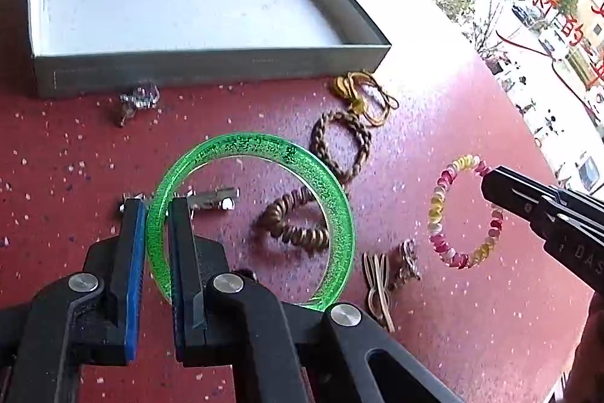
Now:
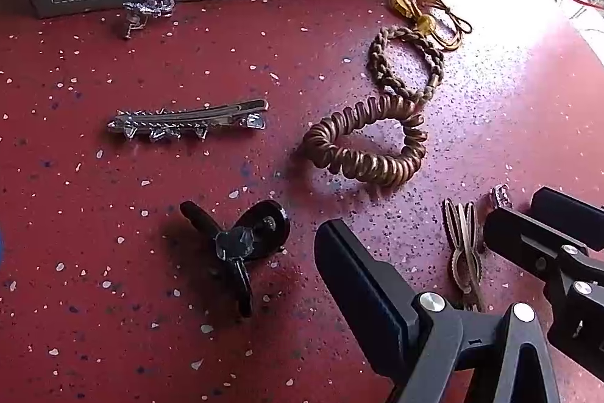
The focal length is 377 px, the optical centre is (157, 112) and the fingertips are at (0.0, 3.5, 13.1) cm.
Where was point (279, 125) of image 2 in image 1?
[244, 203]
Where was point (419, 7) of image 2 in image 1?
[355, 88]
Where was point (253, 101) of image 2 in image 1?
[227, 188]
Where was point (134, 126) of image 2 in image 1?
[138, 209]
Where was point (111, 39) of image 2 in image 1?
[108, 125]
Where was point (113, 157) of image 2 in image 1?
[123, 232]
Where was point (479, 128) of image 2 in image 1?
[396, 193]
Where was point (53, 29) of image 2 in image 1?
[54, 110]
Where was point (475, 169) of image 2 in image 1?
[390, 227]
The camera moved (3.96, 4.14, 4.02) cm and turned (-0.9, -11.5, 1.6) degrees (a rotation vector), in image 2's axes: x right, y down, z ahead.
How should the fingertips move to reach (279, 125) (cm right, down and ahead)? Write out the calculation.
In image 1: (244, 203)
Lens distortion: small
With the camera's turn undone = (244, 203) rotated by (0.9, 11.5, -1.6) degrees = (331, 199)
Shift in y = 199 − 125 = 74 px
Pixels from centre = 199 − 112 = 87 px
Depth = (focal length × move down − pixels from centre × move ahead) / shift = (377 × 4.14 − 87 × 4.02) / 74 = (1560.78 − 349.74) / 74 = 1211.04 / 74 = 16.4 cm
Right of the camera ≈ 5.5 cm
Down from the camera ≈ 0.6 cm
From the fingertips = (right, down, depth) − fingertips = (5.5, 0.6, 16.4) − (0.0, 3.5, 13.1) = (5.5, -2.9, 3.3) cm
Is that point where the fingertips would close? no
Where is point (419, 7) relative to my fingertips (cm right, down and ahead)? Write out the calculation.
In image 1: (355, 88)
Lens distortion: too large to triangulate
Estimated depth ≈ 21.2 cm
Right of the camera ≈ 18.5 cm
Down from the camera ≈ -7.4 cm
From the fingertips = (right, down, depth) − fingertips = (18.5, -7.4, 21.2) − (0.0, 3.5, 13.1) = (18.5, -10.9, 8.1) cm
Is that point where the fingertips would close? no
